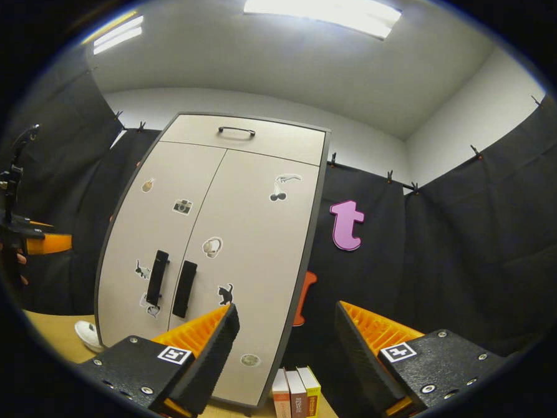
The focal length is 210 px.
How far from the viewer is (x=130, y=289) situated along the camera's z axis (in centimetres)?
36.3

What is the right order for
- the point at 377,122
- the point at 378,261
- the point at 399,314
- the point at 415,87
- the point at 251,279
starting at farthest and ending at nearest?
1. the point at 377,122
2. the point at 415,87
3. the point at 378,261
4. the point at 399,314
5. the point at 251,279

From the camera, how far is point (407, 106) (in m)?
1.584

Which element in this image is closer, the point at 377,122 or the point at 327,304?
the point at 327,304

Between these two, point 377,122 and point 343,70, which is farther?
point 377,122

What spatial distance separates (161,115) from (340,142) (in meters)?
1.908

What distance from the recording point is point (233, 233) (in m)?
0.439

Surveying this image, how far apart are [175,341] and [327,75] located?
2.273 metres

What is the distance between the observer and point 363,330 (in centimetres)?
9.5

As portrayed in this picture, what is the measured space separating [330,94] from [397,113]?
80.2 centimetres

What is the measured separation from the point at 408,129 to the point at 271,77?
1.744 m

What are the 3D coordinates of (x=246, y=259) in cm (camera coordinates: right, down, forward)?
(-7.1, 12.3, 41.6)

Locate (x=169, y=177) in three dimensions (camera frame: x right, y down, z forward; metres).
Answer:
(-0.303, -0.101, 0.493)

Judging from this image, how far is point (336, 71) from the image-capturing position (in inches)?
58.39

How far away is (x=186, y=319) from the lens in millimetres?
350

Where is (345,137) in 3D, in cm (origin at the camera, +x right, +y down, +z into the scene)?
(67.4, -82.3, 182.1)

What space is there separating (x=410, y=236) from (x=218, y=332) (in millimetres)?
1084

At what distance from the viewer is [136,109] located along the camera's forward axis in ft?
5.311

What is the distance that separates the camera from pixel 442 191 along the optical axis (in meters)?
0.738

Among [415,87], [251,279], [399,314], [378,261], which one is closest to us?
[251,279]

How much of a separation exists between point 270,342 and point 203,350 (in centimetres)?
35.5

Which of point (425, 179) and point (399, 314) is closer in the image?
point (399, 314)

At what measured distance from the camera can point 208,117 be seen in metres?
0.600
